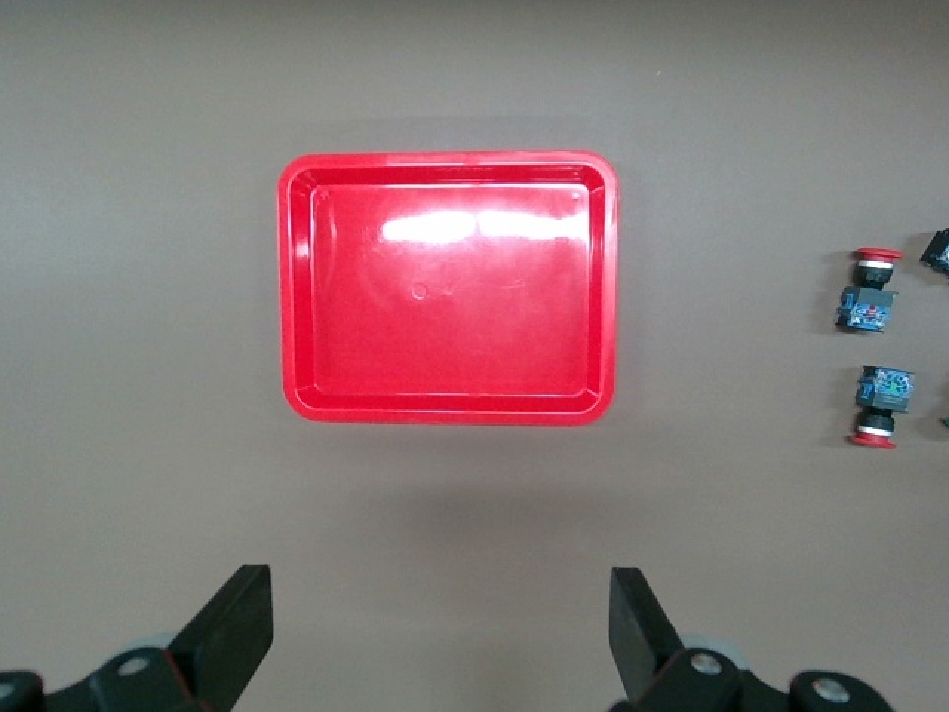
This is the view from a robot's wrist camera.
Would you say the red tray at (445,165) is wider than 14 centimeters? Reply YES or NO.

YES

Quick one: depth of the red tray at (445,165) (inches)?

Roughly 21.8 inches from the viewpoint.

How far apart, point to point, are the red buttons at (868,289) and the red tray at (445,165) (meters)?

approx 0.422 meters

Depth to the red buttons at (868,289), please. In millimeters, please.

Estimated at 544 millimeters.

